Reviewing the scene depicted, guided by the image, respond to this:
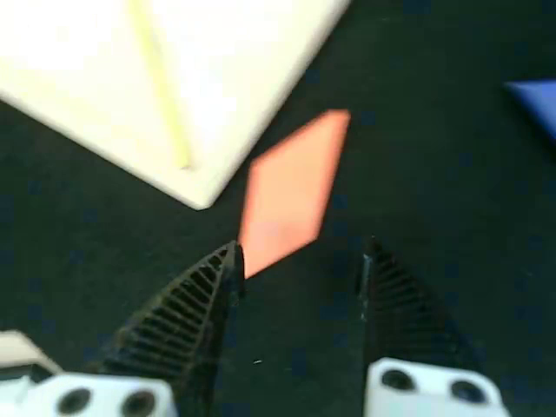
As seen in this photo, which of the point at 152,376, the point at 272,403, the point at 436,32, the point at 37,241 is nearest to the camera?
the point at 152,376

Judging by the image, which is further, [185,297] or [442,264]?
[442,264]

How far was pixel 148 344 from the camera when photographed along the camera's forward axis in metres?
0.088

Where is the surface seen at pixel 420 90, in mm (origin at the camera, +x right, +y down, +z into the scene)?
(48, -43, 142)

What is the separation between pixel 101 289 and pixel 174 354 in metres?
0.096

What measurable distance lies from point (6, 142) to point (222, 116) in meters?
0.079

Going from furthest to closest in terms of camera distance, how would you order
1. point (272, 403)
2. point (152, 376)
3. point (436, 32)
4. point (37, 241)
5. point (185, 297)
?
point (272, 403) → point (37, 241) → point (436, 32) → point (185, 297) → point (152, 376)

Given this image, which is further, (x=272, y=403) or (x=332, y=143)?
(x=272, y=403)

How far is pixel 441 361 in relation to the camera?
0.271ft

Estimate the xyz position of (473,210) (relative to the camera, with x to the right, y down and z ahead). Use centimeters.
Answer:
(7.6, 0.1, 16.0)

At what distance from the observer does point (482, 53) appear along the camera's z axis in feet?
0.453

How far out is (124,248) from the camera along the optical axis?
0.522ft

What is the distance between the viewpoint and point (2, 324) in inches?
6.65

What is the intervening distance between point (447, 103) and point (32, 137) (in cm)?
15.1

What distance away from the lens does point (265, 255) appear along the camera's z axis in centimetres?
16.3

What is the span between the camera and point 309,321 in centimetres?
17.7

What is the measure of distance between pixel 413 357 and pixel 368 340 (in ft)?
0.033

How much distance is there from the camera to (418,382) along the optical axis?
75 mm

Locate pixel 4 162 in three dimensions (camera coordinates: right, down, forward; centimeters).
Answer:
(-10.4, -1.7, 14.4)

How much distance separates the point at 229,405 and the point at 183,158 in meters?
0.126

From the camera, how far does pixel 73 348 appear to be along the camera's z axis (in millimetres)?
175

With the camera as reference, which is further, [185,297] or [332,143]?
[332,143]

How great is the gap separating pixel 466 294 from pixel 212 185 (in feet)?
0.395
